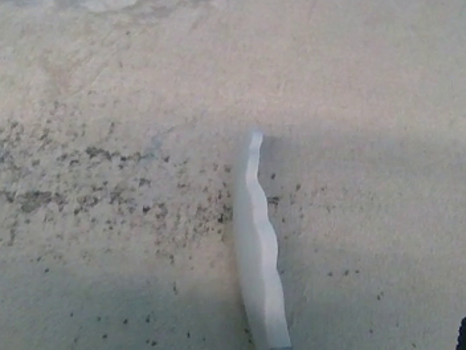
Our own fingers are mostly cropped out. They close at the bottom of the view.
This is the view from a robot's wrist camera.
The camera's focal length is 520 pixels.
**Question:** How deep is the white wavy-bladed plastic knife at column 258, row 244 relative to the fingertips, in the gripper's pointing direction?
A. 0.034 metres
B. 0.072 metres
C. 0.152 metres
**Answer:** B. 0.072 metres

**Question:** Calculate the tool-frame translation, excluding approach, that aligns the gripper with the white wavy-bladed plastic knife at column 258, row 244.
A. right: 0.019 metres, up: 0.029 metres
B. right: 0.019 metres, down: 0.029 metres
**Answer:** B. right: 0.019 metres, down: 0.029 metres

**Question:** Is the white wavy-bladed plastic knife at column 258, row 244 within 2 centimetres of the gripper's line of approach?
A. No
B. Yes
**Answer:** A. No

